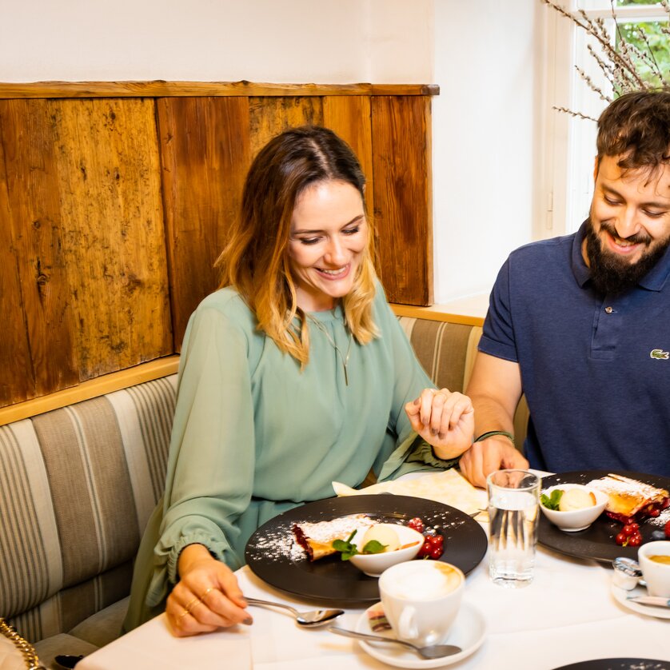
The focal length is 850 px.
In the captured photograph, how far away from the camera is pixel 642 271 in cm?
163

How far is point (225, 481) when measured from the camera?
4.77ft

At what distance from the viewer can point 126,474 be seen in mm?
1793

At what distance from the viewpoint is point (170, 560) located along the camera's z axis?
1.29 m

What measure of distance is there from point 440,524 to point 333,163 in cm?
74

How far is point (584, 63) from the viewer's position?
2.68 meters

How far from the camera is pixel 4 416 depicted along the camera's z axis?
1.62 meters

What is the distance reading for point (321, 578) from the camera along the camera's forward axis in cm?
110

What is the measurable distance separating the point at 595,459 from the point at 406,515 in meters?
0.64

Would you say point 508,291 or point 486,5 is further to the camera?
point 486,5

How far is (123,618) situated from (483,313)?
1.21 meters

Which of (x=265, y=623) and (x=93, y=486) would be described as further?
(x=93, y=486)

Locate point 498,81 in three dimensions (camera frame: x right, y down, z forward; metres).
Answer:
(0.50, -0.77, 2.60)

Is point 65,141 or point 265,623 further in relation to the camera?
point 65,141

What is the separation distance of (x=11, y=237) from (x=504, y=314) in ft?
3.34

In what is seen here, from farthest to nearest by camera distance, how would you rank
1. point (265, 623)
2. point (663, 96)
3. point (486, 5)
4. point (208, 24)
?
point (486, 5)
point (208, 24)
point (663, 96)
point (265, 623)

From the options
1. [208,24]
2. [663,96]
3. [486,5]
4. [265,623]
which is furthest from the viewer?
[486,5]

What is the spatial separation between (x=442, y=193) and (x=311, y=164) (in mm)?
948

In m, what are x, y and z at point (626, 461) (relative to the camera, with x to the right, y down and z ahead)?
(0.59, 0.25, 1.71)

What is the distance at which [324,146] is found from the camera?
1.64 metres

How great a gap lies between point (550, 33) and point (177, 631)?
2.30m

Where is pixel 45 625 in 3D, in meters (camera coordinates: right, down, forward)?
(-0.58, 0.58, 1.71)

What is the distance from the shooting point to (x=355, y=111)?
2430 millimetres
